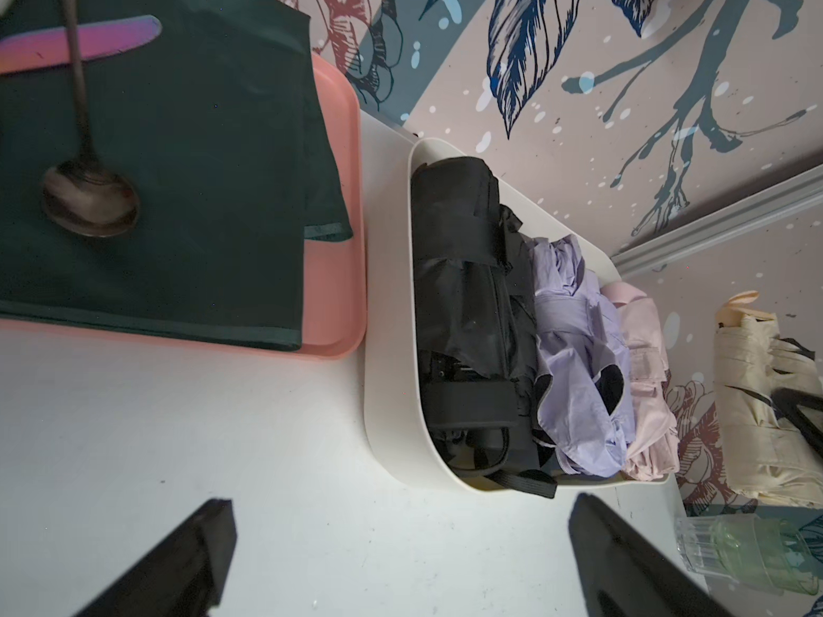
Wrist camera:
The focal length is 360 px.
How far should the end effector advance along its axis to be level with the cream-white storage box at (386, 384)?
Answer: 12.0 cm
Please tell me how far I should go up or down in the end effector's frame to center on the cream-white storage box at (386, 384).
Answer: down 5.4 cm
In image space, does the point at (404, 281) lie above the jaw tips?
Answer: yes
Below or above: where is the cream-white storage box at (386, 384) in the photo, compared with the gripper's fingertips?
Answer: above
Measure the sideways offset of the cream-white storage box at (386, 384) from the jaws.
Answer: left 1.1 cm
